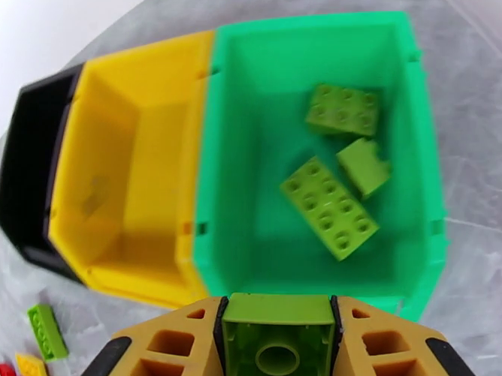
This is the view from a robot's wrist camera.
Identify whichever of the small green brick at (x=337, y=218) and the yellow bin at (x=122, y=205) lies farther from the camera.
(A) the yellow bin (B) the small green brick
(A) the yellow bin
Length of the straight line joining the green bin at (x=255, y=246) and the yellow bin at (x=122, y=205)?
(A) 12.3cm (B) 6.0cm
(A) 12.3cm
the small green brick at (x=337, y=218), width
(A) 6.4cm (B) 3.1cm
(B) 3.1cm
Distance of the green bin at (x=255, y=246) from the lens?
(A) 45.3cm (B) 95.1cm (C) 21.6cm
(C) 21.6cm
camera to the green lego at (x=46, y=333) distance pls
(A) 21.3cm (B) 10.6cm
(A) 21.3cm
